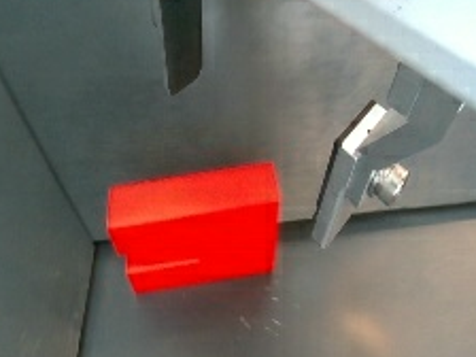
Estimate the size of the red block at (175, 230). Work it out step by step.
Actual size ≈ 9.9 cm
Edges: (112, 241), (276, 215)
Apparent size = √((276 − 112)² + (241 − 215)²) = 166 px
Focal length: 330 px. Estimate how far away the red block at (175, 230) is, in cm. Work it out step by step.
Distance from the camera = focal length × actual size ÷ apparent size = 330 × 9.9 ÷ 166 = 19.7 cm
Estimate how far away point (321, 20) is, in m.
0.24
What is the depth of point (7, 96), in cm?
23.4
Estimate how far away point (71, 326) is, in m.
0.21
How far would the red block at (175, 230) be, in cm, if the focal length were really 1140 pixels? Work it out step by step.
Distance from the camera = focal length × actual size ÷ apparent size = 1140 × 9.9 ÷ 166 = 68.0 cm
